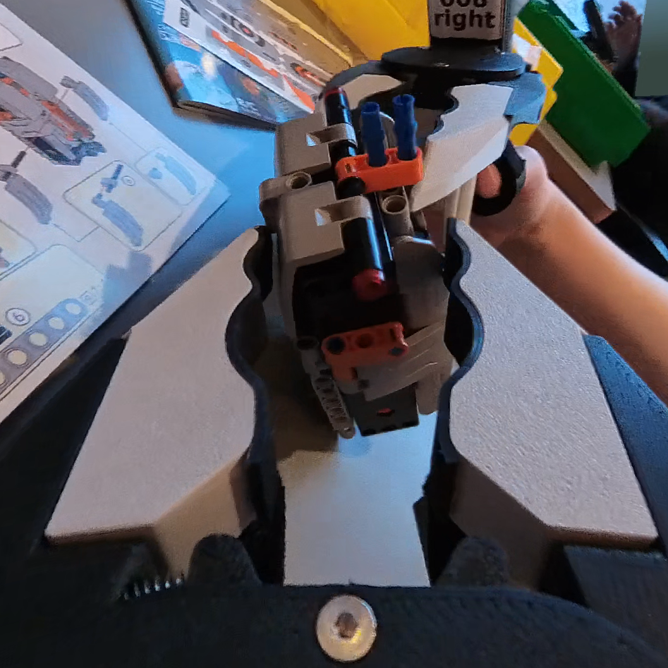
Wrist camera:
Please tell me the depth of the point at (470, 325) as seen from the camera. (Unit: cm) approximately 9.7 cm
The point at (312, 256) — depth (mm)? approximately 116 mm
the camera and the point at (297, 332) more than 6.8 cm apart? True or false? true
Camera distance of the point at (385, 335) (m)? approximately 0.129 m
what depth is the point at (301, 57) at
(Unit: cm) approximately 36.9 cm
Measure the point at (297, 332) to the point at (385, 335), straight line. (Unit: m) approximately 0.023 m
